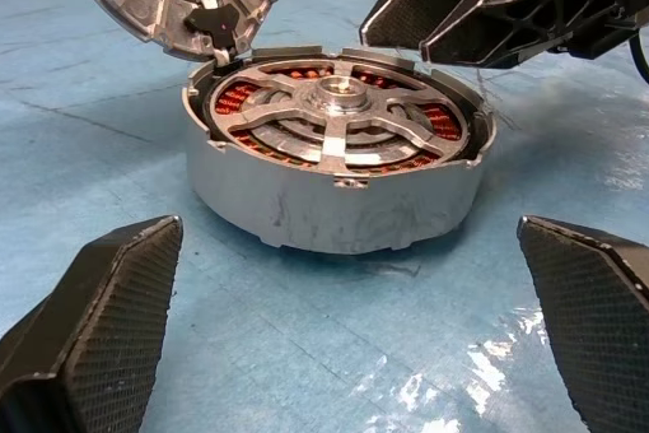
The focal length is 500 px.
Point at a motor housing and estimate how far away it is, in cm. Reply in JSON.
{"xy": [330, 199], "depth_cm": 12.0}
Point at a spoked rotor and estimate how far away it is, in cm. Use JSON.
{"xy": [337, 117], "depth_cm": 14.7}
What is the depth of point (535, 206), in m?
0.171
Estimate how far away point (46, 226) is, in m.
0.138
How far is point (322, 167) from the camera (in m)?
0.127
